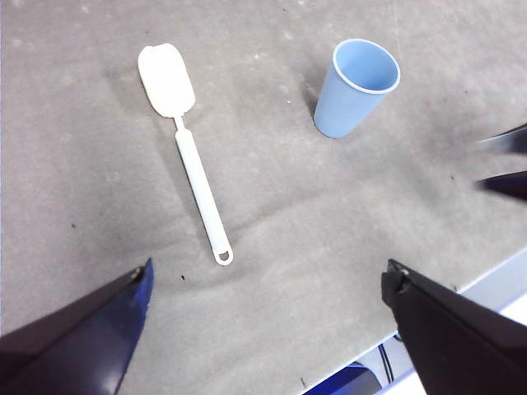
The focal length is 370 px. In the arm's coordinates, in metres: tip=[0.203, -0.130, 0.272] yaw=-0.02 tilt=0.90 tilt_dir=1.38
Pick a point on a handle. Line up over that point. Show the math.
Handle: at (222, 250)
Where the gripper would land: (213, 362)
Offset right in the picture ~ 0.000 m
Offset up in the picture ~ 0.108 m
Picture right, in the arm's axes = (cos(yaw), sin(yaw)) = (cos(-0.02), sin(-0.02)) = (1.000, -0.020)
Picture up, in the arm's axes = (-sin(yaw), cos(yaw)) = (0.020, 1.000)
Move = offset right * picture right + offset up * picture up = 0.000 * (1.000, -0.020) + 0.108 * (0.020, 1.000) = (0.002, 0.108) m
Goal = tip + move = (0.203, -0.130) + (0.002, 0.108) = (0.205, -0.022) m
Length of the move = sqrt(0.002**2 + 0.108**2) = 0.108 m
Lined up already (within 0.02 m)? 0.108 >= 0.02, so no
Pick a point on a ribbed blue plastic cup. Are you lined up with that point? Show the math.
Ribbed blue plastic cup: at (363, 74)
Where the gripper would land: (213, 362)
Offset right in the picture ~ 0.149 m
Offset up in the picture ~ 0.311 m
Picture right, in the arm's axes = (cos(yaw), sin(yaw)) = (cos(-0.02), sin(-0.02)) = (1.000, -0.020)
Picture up, in the arm's axes = (-sin(yaw), cos(yaw)) = (0.020, 1.000)
Move = offset right * picture right + offset up * picture up = 0.149 * (1.000, -0.020) + 0.311 * (0.020, 1.000) = (0.155, 0.308) m
Goal = tip + move = (0.203, -0.130) + (0.155, 0.308) = (0.358, 0.178) m
Length of the move = sqrt(0.155**2 + 0.308**2) = 0.345 m
Lined up (within 0.02 m)? 0.345 >= 0.02, so no
